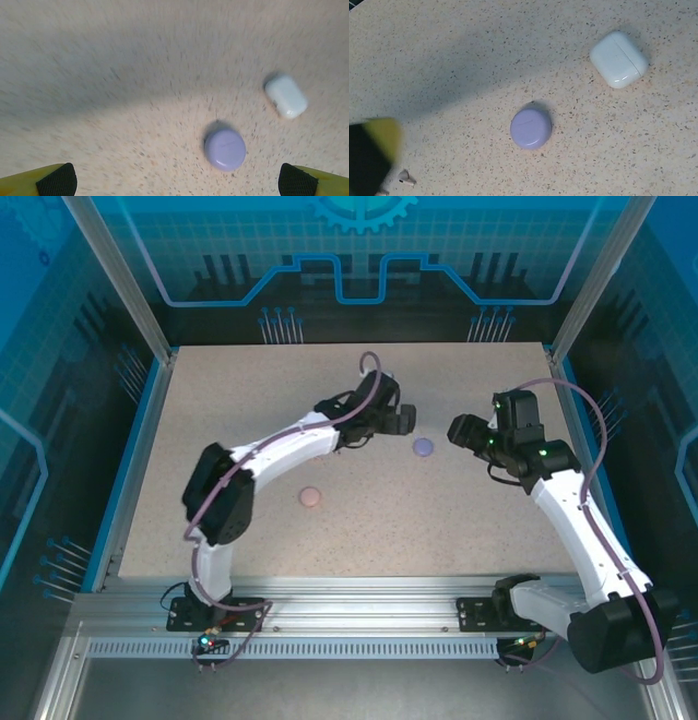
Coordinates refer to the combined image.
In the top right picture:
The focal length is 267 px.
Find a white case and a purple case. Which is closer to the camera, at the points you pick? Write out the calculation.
White case: pixel (619, 58), depth ≈ 27.2 cm
Purple case: pixel (531, 127), depth ≈ 30.5 cm
Depths: 27.2 < 30.5
Closer to the camera: white case
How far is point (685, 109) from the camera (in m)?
0.257
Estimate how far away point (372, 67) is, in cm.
49.2
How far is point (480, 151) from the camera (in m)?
0.353
